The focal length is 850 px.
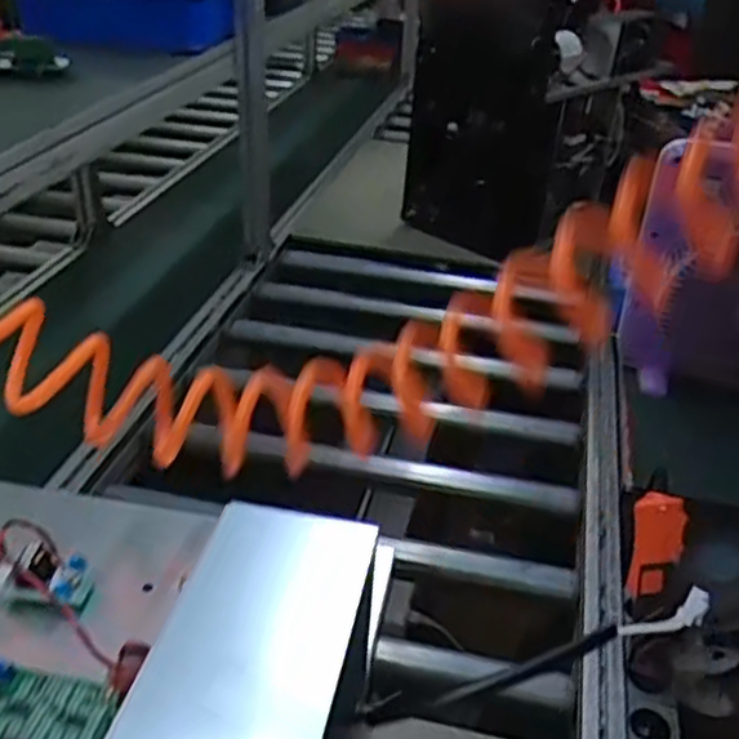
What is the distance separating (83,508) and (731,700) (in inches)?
42.71

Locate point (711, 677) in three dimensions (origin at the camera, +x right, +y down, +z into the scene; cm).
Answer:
(49.9, 45.0, 124.8)

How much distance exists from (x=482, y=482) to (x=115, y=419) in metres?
0.677

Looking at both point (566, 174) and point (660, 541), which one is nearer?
point (660, 541)

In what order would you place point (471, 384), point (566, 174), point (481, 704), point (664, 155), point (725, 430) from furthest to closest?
point (566, 174)
point (725, 430)
point (664, 155)
point (481, 704)
point (471, 384)

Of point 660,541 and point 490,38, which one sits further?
point 490,38

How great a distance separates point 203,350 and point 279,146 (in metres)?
0.797

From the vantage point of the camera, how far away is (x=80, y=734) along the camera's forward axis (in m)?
0.380

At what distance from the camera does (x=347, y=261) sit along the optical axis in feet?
5.089

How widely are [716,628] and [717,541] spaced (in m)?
0.168

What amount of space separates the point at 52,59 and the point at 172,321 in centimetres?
54.1

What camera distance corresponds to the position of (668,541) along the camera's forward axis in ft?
2.835

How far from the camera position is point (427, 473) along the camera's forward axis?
1096mm

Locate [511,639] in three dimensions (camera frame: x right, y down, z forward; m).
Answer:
(0.200, 0.380, 1.206)

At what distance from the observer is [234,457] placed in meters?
0.492

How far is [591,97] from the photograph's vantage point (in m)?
1.511

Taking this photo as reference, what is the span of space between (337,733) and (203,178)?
4.006ft

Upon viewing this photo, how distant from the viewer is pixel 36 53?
3.528 ft

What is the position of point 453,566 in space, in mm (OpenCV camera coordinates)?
(97, 227, 984)

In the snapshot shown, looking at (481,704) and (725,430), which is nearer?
(481,704)

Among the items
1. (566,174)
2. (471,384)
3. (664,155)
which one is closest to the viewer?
(471,384)

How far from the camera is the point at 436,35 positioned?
136.7 cm

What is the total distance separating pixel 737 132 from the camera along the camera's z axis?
2.111 meters
